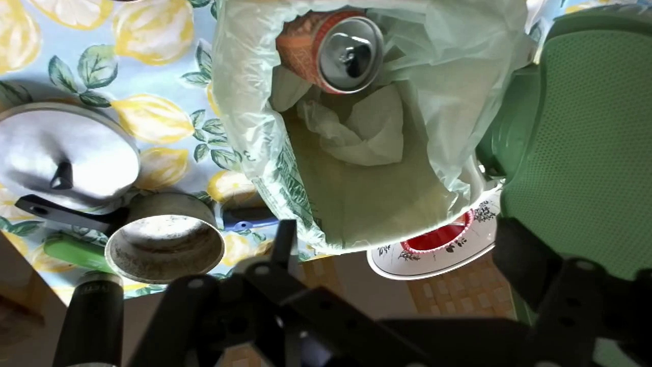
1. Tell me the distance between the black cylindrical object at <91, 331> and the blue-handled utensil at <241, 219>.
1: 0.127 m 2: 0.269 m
2
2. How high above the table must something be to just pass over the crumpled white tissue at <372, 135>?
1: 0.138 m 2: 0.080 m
1
